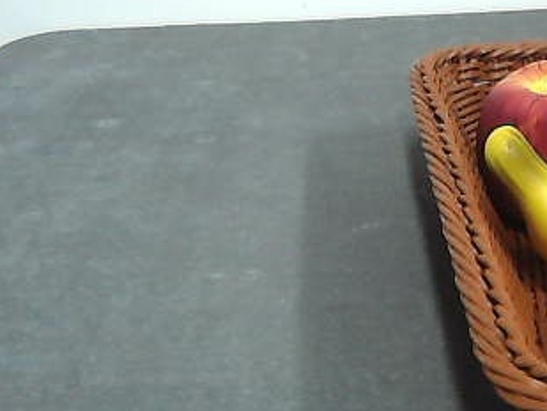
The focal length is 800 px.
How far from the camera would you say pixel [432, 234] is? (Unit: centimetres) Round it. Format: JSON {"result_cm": 39}
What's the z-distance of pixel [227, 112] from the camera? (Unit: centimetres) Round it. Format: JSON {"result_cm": 54}
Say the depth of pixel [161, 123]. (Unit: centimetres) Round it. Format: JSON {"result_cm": 53}
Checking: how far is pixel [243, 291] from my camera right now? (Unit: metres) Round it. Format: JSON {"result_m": 0.36}
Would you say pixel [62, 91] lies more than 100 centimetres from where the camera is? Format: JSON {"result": false}
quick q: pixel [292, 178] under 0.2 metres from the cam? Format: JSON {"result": false}
